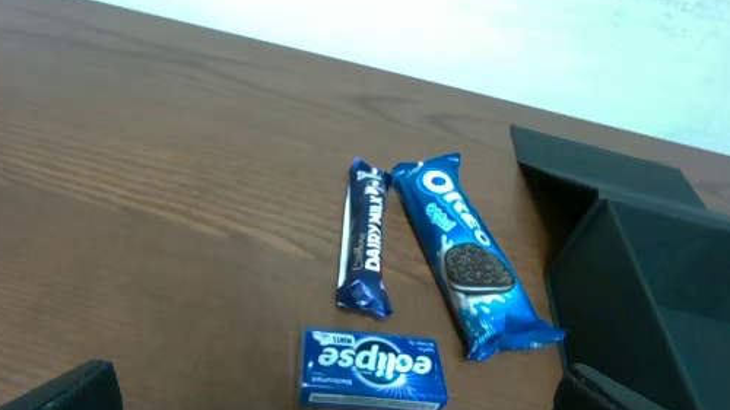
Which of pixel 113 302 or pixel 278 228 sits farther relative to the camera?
pixel 278 228

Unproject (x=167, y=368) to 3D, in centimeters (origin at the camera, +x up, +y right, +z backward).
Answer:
(-8.6, -10.5, -24.0)

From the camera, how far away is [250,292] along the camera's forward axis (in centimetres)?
29.1

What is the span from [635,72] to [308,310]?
1.716ft

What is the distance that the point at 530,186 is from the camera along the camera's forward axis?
0.467 m

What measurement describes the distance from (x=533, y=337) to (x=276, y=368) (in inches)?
5.84

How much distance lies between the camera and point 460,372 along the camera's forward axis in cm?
28.3

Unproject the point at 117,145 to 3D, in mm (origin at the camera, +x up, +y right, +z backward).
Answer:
(48, -201, -371)

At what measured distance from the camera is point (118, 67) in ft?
1.525

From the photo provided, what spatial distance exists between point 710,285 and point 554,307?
110mm

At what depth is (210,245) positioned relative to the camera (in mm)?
313

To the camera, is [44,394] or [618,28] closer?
[44,394]

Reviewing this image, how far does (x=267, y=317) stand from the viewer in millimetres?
280

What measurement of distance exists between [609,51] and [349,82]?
312 millimetres

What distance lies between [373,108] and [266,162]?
16.5cm

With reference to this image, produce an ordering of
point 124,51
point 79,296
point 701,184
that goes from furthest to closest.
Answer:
1. point 701,184
2. point 124,51
3. point 79,296

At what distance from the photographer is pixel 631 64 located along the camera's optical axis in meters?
0.592

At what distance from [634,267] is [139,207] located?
314mm

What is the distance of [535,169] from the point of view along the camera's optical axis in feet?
1.590

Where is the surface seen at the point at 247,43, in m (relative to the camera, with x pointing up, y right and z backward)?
(0.199, -0.146, -0.581)

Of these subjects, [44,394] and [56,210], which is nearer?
[44,394]

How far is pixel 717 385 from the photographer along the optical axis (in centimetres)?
32.0

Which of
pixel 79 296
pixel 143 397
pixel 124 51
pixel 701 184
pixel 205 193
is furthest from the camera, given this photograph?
pixel 701 184
